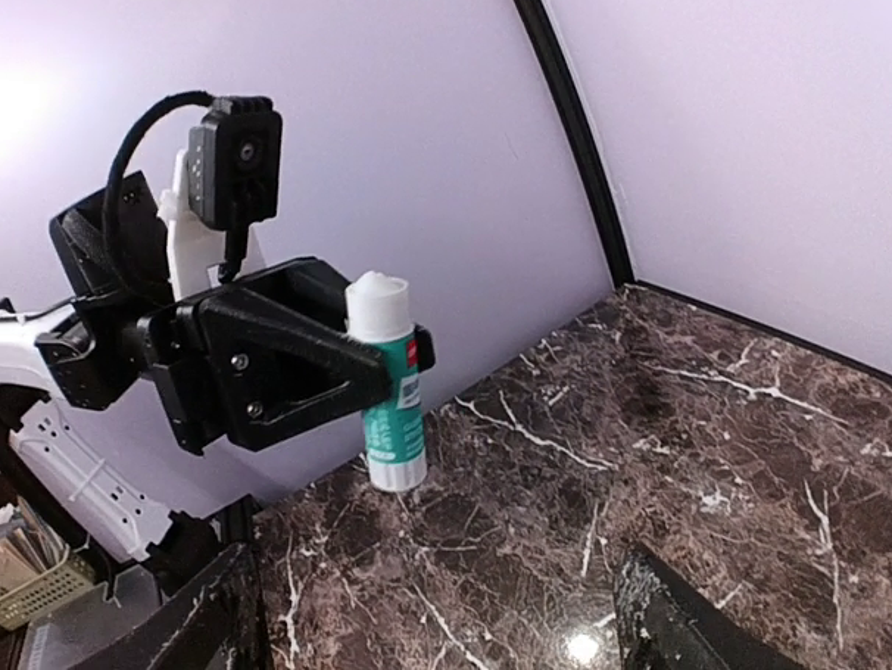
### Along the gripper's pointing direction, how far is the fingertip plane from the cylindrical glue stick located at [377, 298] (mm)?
88 mm

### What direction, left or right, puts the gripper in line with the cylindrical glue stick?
left

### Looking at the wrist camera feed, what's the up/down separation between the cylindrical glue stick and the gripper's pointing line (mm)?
23 mm up

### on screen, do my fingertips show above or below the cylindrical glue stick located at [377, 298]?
below

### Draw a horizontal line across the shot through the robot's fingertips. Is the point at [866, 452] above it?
yes

